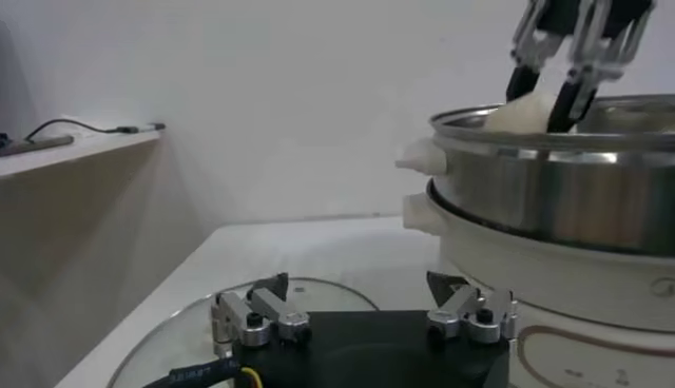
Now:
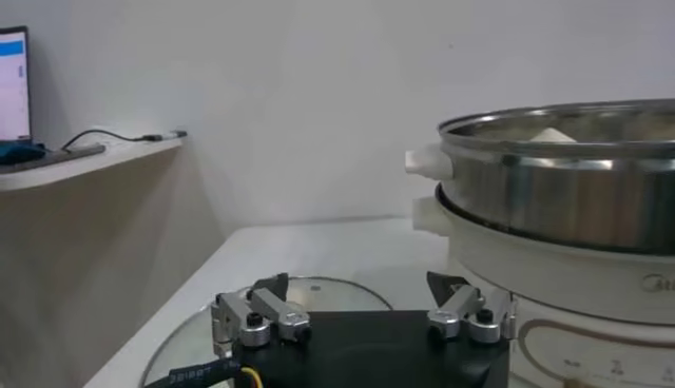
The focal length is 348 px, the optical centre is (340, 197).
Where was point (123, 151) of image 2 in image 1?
[94, 143]
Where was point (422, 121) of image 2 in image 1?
[411, 116]
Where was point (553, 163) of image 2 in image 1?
[554, 157]
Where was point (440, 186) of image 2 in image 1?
[432, 182]
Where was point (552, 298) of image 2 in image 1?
[552, 303]
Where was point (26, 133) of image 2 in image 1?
out of view
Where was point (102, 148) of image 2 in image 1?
[70, 139]
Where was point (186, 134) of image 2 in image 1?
[164, 126]
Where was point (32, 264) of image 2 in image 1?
out of view
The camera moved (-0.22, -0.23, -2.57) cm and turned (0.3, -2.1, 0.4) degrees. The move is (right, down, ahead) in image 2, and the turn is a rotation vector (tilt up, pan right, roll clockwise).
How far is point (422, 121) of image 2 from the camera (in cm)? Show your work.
In image 1: (411, 116)
Lens distortion: small
Corrected for the turn = (411, 116) rotated by (-0.3, 2.1, -0.4) degrees = (424, 117)
Shift in y = 117 - 121 = -4 px, too small to triangulate
Depth: about 66.9 cm
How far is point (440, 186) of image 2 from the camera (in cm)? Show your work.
In image 1: (432, 182)
Lens distortion: small
Corrected for the turn = (432, 182) rotated by (-0.3, 2.1, -0.4) degrees = (446, 183)
Shift in x = 446 - 440 = 6 px, too small to triangulate
Depth: about 39.0 cm
